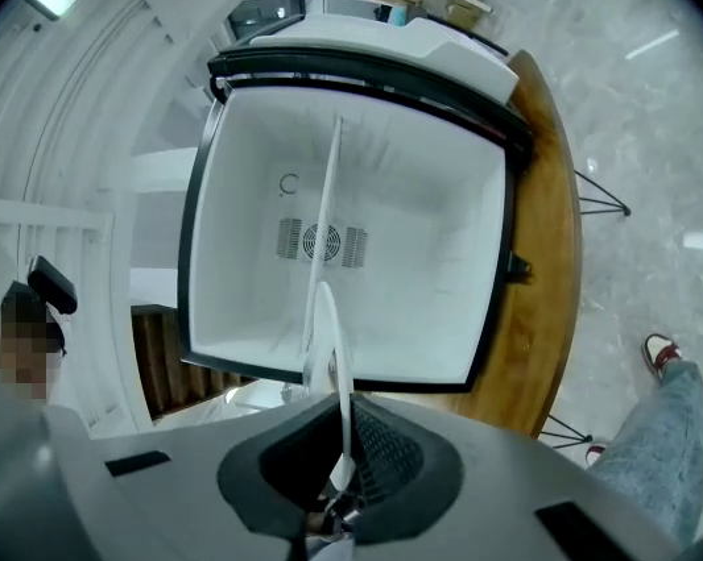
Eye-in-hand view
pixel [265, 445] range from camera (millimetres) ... 38
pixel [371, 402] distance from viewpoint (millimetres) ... 66
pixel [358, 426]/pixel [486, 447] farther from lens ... pixel [358, 426]
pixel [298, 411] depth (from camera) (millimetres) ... 58
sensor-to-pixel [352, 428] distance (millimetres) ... 66
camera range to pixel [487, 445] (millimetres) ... 36
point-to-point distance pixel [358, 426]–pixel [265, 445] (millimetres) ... 37
